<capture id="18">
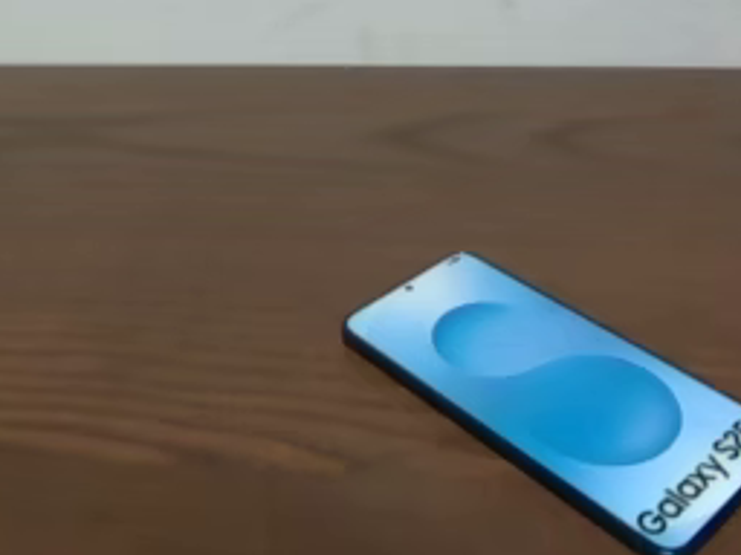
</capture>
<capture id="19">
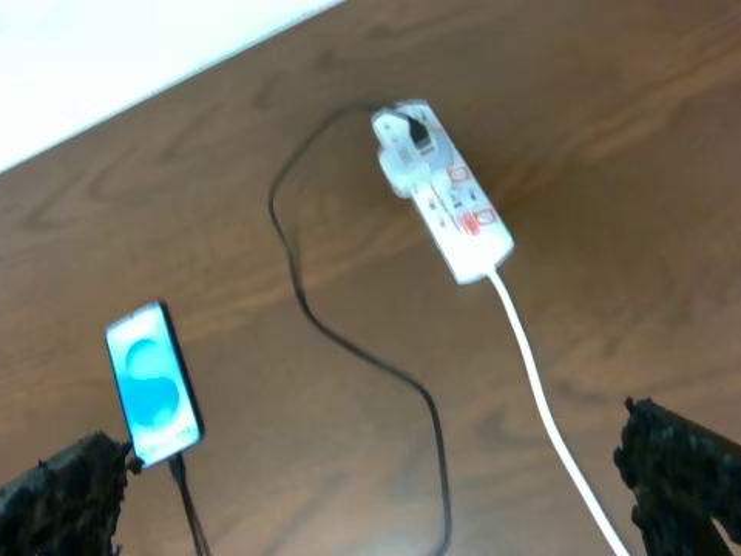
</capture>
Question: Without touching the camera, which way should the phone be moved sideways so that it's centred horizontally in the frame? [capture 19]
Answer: Right.

